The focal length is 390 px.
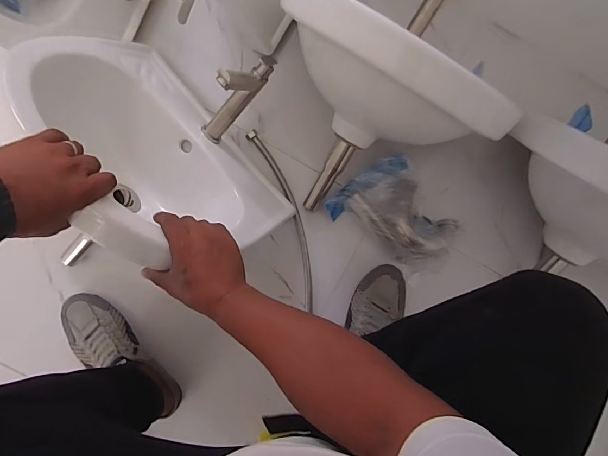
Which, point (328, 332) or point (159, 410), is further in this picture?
point (159, 410)

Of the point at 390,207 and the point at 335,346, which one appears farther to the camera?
the point at 390,207

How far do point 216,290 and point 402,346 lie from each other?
263mm

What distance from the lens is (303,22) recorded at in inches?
21.25

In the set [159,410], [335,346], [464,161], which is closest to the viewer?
[335,346]

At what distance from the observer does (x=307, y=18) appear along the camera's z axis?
1.753 feet

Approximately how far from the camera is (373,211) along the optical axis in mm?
729

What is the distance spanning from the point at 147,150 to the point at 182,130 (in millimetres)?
69

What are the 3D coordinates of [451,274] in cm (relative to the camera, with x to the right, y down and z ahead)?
(27.3, 8.6, 72.3)

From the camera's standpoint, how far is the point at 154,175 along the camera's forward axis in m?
0.671

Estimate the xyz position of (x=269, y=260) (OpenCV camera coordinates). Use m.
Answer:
(-0.067, 0.062, 0.755)

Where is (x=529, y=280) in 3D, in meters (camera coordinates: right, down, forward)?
(0.256, 0.060, 0.443)

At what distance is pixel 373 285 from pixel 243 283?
13.67 inches

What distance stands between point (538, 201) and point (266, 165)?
0.504 m

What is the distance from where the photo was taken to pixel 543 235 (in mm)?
746

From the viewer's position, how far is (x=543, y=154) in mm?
621

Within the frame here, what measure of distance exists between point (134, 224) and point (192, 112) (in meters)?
0.324

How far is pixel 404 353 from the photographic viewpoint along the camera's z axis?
526 mm

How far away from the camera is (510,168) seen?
72.9 cm

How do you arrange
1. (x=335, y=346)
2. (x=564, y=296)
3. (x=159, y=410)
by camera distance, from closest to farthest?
(x=335, y=346), (x=564, y=296), (x=159, y=410)

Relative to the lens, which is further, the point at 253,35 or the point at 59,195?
the point at 253,35

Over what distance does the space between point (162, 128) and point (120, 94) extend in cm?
7.9

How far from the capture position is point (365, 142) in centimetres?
67.4
